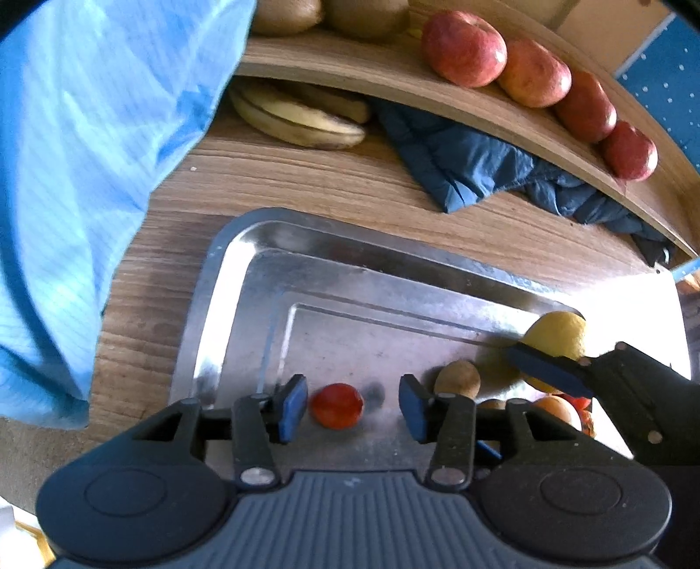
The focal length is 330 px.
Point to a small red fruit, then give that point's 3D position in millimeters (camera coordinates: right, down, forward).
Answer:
(337, 405), at (-8, 51, 157)

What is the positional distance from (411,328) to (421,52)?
8.34 inches

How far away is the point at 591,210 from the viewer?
0.872ft

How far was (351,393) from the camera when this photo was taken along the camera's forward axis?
162mm

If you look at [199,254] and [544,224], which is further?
[544,224]

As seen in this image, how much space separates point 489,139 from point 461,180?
0.132 ft

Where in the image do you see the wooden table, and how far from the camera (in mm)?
(306, 175), 213 mm

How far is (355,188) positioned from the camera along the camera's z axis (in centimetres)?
22.0

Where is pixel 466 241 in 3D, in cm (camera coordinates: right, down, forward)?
(8.5, -4.7, 23.1)

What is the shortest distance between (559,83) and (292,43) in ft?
0.658

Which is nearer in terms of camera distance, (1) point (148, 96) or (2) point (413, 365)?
(1) point (148, 96)

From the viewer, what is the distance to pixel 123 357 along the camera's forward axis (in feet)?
0.489

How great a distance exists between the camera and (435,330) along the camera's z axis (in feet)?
0.658

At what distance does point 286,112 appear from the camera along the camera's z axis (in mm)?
193

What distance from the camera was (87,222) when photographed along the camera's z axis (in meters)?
0.121

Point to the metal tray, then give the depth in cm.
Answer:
(245, 280), 17.9 cm

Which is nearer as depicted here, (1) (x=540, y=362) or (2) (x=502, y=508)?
(2) (x=502, y=508)

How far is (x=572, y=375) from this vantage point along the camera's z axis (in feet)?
0.473

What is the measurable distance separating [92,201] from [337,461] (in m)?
0.196

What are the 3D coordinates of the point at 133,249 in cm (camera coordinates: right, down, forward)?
(-13.7, -3.4, 16.7)
